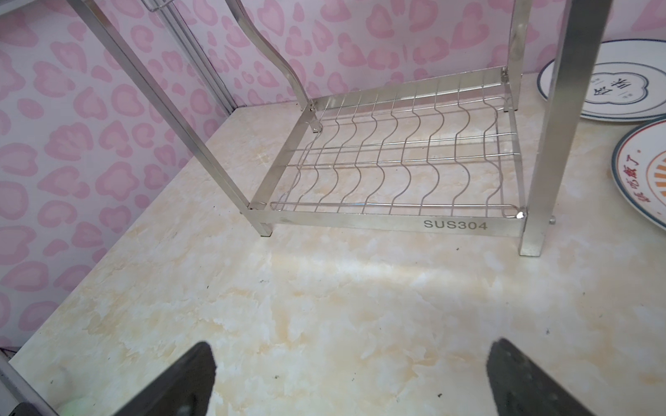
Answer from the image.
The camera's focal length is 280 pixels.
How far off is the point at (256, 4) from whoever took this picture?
Somewhere near 25.6 in.

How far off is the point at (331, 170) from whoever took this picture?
Somewhere near 20.5 in.

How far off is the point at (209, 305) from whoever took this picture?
Somewhere near 17.0 in.

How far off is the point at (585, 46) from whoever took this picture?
Somewhere near 6.0 in.

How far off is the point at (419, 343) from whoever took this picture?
Somewhere near 11.6 in.

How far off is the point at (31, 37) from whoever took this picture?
Somewhere near 22.2 in.

